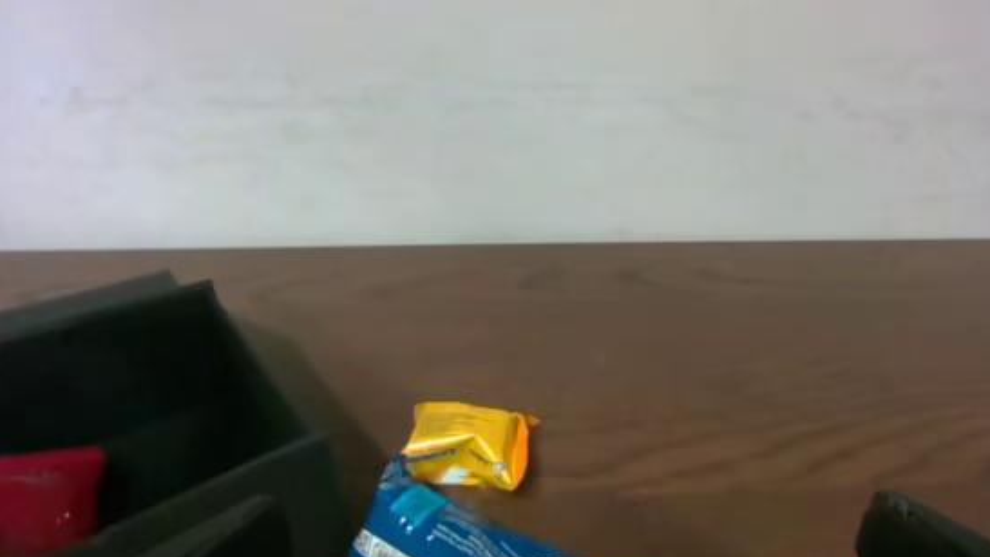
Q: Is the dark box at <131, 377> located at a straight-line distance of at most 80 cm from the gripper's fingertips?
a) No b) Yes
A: b
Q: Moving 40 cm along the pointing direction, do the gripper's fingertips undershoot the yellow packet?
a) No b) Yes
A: a
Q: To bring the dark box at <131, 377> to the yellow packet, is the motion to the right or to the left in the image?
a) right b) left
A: a
